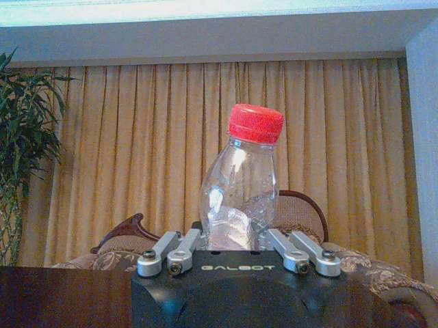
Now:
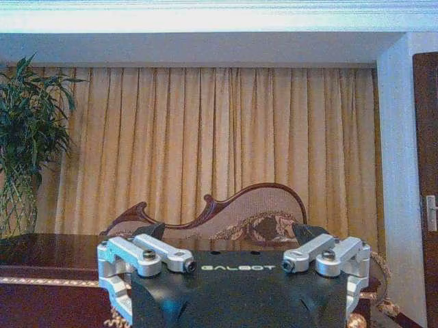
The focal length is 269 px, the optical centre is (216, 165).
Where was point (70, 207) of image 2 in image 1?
[63, 218]
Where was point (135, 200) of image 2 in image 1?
[133, 210]
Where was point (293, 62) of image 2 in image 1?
[308, 53]
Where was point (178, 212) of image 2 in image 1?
[180, 224]
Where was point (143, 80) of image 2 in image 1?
[142, 78]
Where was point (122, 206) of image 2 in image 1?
[119, 216]
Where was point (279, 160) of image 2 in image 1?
[293, 163]
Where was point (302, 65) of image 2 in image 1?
[318, 57]
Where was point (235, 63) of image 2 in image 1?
[242, 55]
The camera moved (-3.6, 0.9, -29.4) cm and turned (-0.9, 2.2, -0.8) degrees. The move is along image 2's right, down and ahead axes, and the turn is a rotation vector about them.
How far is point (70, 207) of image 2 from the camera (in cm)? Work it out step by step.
In image 1: (63, 218)
Lens distortion: small
With the camera's turn undone = (63, 218) rotated by (0.9, -2.2, 0.8) degrees = (49, 213)
Disparity in x = 49 - 70 = -21 px
Pixels from centre = 49 - 216 = -167 px
Depth = (focal length · move right - pixels from centre · move ahead) / disparity = (269 · (-3.6) - (-167) · (-29.4)) / (-21) = (-968.4 - 4909.8) / (-21) = -5878.2 / (-21) = 279.9 cm
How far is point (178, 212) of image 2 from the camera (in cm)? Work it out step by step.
In image 1: (180, 224)
Lens distortion: small
With the camera's turn undone = (180, 224) rotated by (0.9, -2.2, 0.8) degrees = (169, 219)
Disparity in x = 169 - 178 = -9 px, too small to triangulate
Depth ≈ 278.2 cm
